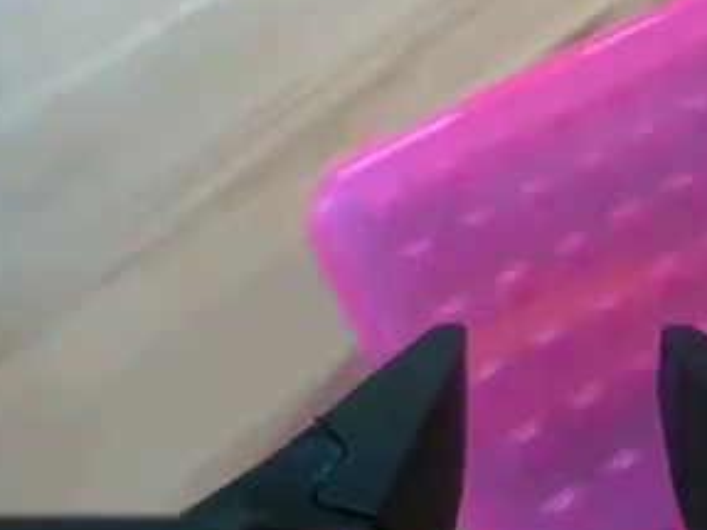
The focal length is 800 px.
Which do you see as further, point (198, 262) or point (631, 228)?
point (198, 262)

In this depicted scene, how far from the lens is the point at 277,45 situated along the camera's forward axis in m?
0.29

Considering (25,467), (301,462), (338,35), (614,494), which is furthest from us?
(338,35)

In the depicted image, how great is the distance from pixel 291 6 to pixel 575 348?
0.17 m

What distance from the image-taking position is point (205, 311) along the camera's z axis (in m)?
0.27

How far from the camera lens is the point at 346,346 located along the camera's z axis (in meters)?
0.26

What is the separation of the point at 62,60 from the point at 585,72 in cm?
18.6

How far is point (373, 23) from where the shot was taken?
28.5 cm

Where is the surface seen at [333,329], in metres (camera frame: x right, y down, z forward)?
(-0.005, 0.020, 0.258)

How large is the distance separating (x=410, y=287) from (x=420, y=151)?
0.117ft

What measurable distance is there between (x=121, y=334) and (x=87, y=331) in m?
0.01

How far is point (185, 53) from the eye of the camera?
29.1cm

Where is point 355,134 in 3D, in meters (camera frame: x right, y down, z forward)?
(0.002, -0.044, 0.274)

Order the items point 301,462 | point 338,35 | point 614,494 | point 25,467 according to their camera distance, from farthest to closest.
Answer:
point 338,35, point 25,467, point 614,494, point 301,462

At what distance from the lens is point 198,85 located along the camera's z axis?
287 mm

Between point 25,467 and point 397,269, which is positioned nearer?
point 397,269

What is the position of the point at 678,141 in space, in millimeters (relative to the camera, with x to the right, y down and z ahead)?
(84, -32, 195)

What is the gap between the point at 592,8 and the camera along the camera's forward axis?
0.904ft

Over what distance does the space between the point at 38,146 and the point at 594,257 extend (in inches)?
7.61

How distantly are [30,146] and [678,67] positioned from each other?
0.21m

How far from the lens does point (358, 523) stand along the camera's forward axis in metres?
0.06

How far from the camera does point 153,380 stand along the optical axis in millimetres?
261

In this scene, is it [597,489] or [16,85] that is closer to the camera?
[597,489]
